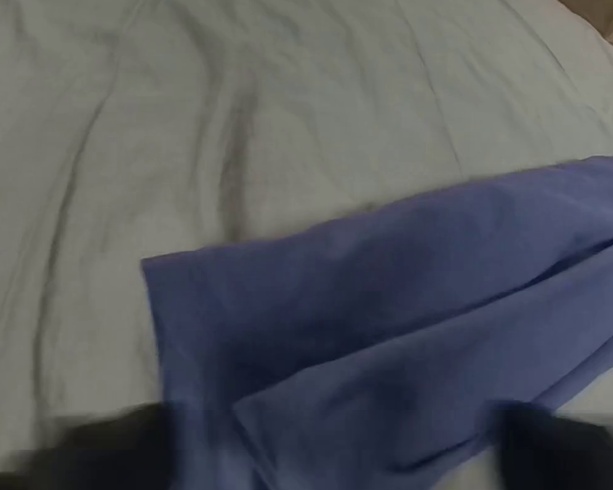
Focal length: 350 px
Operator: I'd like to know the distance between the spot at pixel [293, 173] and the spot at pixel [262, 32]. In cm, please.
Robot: ~15.9 cm
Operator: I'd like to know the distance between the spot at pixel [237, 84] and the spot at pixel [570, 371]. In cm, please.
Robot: ~29.0 cm
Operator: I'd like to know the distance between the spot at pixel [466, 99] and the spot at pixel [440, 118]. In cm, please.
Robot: ~4.6 cm
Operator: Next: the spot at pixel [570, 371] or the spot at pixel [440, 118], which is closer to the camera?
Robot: the spot at pixel [570, 371]
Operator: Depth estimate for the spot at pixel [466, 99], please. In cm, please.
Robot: ~25.1 cm
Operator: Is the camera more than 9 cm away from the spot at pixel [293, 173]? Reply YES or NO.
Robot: YES
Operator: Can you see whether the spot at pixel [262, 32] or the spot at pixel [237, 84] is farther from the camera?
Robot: the spot at pixel [262, 32]
